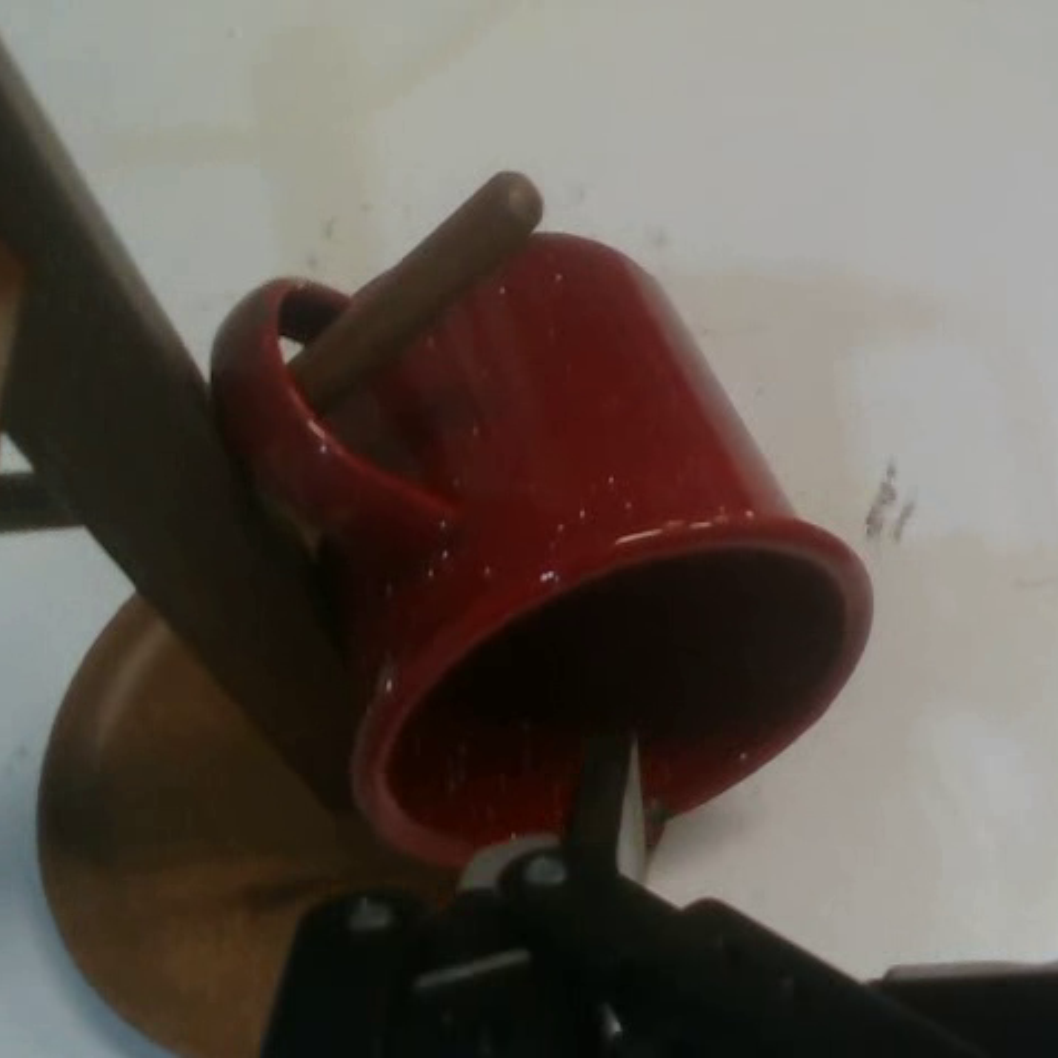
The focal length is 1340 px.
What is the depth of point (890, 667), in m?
0.340
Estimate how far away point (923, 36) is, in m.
0.449
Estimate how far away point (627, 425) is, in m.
0.231
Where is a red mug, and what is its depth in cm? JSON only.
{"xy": [565, 556], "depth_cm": 20.9}
